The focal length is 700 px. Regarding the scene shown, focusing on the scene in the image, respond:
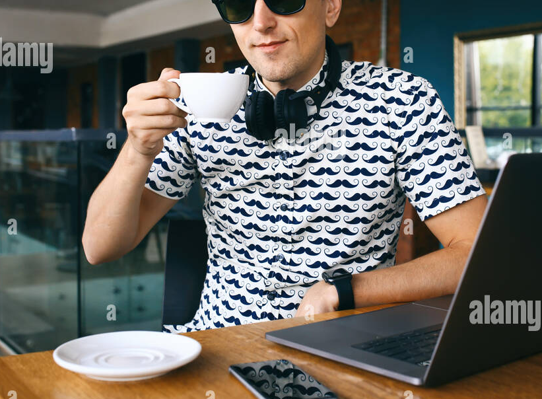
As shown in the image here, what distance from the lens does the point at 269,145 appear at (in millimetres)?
1326

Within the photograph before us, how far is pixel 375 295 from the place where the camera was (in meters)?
1.14

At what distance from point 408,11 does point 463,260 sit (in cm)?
544

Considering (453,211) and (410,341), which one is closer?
(410,341)

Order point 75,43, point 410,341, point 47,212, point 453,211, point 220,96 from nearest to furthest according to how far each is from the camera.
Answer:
1. point 410,341
2. point 220,96
3. point 453,211
4. point 47,212
5. point 75,43

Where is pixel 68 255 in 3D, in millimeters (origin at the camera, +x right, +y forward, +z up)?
(-910, 3240, -250)

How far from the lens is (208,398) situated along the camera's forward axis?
0.69m

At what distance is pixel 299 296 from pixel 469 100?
192 inches

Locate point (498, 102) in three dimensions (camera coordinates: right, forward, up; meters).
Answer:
(1.86, 5.62, 0.80)

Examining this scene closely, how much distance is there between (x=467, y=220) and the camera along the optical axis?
124 centimetres

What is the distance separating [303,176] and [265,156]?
82 millimetres

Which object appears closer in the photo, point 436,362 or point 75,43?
point 436,362

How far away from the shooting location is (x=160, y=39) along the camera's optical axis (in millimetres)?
9867

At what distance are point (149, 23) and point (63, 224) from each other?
6.61 meters

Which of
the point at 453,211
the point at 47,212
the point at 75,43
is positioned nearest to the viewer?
the point at 453,211

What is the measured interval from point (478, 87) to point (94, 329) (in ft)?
12.7

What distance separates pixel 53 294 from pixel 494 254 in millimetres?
3029

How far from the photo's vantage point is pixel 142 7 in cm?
954

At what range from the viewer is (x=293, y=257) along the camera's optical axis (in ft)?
4.33

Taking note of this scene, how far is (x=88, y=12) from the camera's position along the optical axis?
10.3 metres

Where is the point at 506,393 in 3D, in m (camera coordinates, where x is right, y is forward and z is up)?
(0.24, 0.72, -0.20)

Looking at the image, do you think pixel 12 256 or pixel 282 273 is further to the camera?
pixel 12 256

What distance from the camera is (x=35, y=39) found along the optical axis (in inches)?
405
